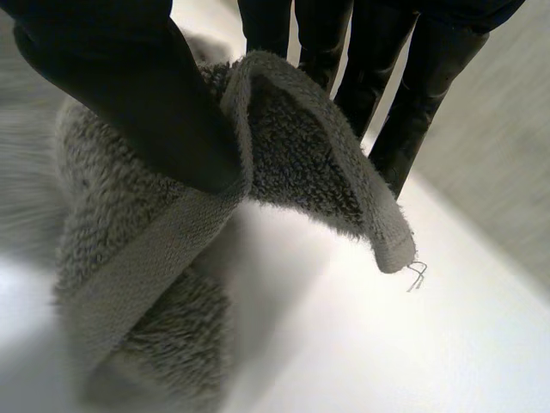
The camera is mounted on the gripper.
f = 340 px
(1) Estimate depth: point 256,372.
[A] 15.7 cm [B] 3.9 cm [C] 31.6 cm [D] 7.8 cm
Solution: [C]
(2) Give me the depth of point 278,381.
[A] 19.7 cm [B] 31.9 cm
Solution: [B]
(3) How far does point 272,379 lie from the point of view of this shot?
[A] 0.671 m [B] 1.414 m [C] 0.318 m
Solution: [C]
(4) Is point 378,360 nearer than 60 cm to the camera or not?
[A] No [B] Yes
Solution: [B]
